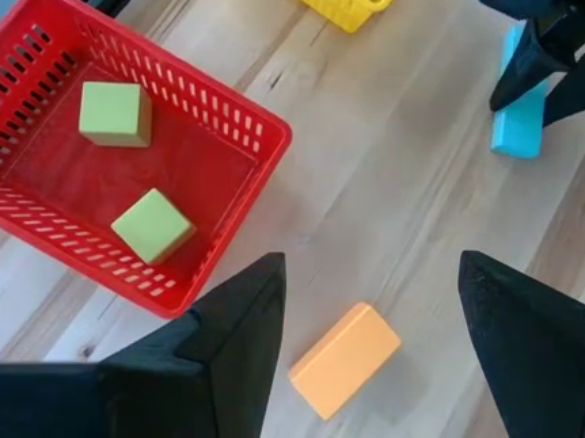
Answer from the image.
Prompt: If a divider were set up midway between the light yellow-green block at (152, 227) and the orange block at (345, 357), which compartment would the light yellow-green block at (152, 227) end up in, from the camera's view: right or left?
Response: left

Prompt: If I crop a thin strip at a time from the right side, which of the orange block at (345, 357) or the light yellow-green block at (152, 227) stays in the picture longer?
Response: the light yellow-green block

Prompt: Which is nearer to bumping into the top border of the picture: the orange block at (345, 357) or the light yellow-green block at (152, 227)?
Response: the light yellow-green block

